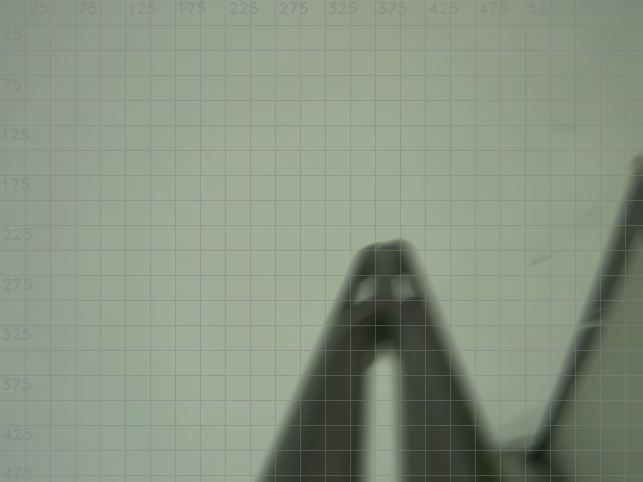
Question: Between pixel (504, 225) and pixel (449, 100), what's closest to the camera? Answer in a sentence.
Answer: Of pixel (504, 225) and pixel (449, 100), the lower depth value goes to pixel (449, 100).

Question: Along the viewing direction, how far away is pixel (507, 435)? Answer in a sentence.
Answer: In this image, the depth of pixel (507, 435) is roughly 101.9 cm.

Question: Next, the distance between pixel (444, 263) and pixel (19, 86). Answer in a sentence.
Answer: The real-world distance between pixel (444, 263) and pixel (19, 86) is approximately 65.3 cm.

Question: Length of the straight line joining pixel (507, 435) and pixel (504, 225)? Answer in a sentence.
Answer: Measured point to point, pixel (507, 435) and pixel (504, 225) are 75.7 cm apart.

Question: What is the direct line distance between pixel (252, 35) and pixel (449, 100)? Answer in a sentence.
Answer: Measured point to point, pixel (252, 35) and pixel (449, 100) are 26.0 cm apart.

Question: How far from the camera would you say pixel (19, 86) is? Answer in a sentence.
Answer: Along the camera's viewing axis, pixel (19, 86) is 48.4 cm out.

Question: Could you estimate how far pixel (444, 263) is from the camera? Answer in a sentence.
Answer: The distance from the camera to pixel (444, 263) comes out to 65.3 cm.

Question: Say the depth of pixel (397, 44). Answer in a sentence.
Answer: The picture puts pixel (397, 44) at a depth of 44.9 cm.

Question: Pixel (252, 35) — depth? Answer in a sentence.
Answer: The distance from the camera to pixel (252, 35) is 45.1 cm.

